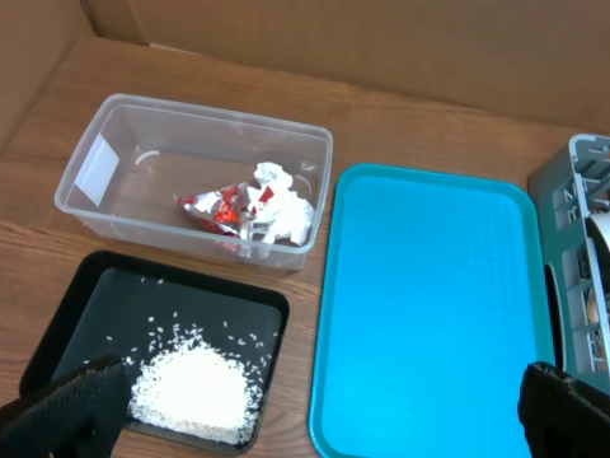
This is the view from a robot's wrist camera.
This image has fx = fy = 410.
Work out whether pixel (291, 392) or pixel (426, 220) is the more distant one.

pixel (426, 220)

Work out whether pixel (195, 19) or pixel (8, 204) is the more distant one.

pixel (195, 19)

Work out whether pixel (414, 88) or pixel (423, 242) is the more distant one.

pixel (414, 88)

